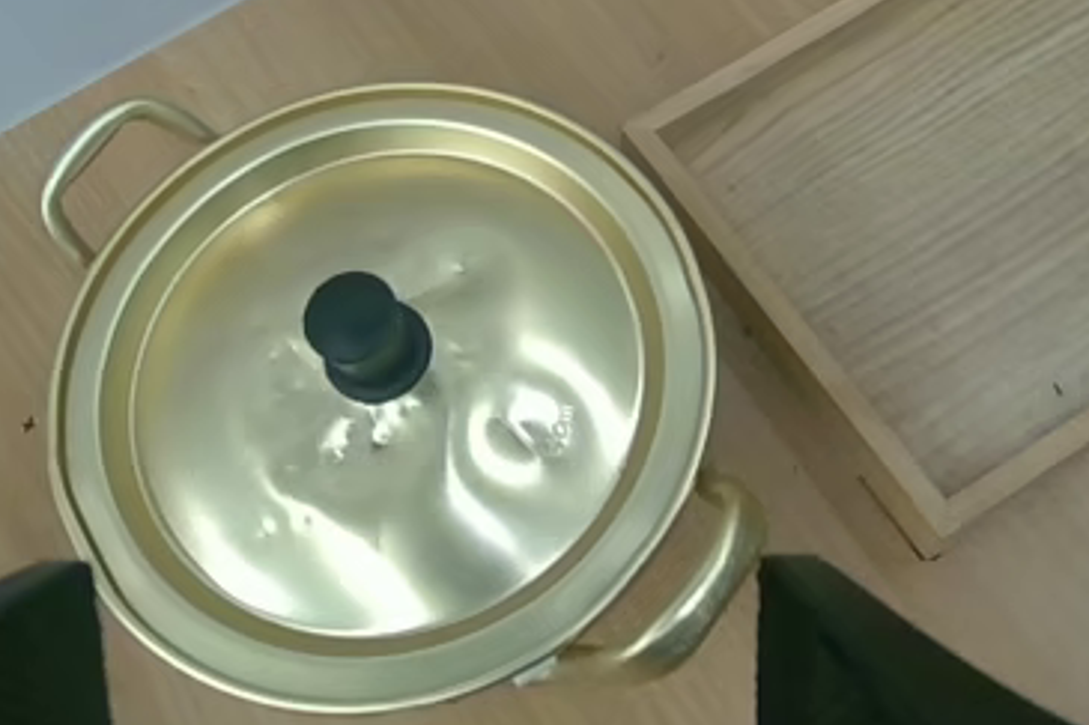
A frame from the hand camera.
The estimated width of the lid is 6.6 inches.
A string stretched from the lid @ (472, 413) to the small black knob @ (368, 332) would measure 1.4 inches.
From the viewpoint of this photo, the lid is 11.2 inches away.
